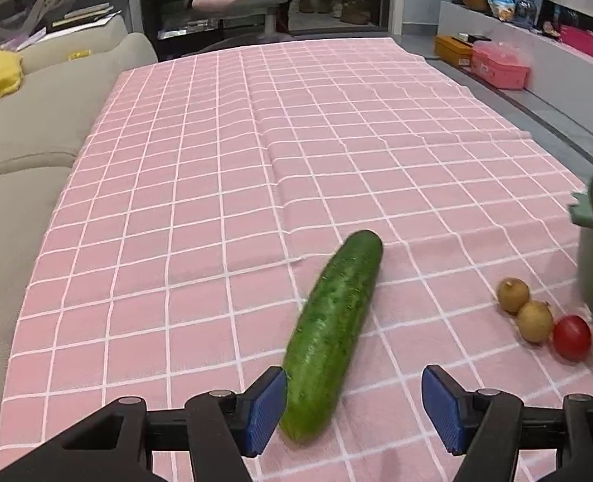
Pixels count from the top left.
the long green cucumber at column 334, row 336 distance from lens: 8.8 inches
nearer to lens (the pink checked tablecloth at column 251, row 171 / the red tomato at column 572, row 337): the red tomato
the surface at column 172, row 94 depth estimate: 25.6 inches
the surface at column 552, row 67 camera distance: 63.2 inches
more distant: the surface at column 482, row 459 or the surface at column 265, row 59: the surface at column 265, row 59
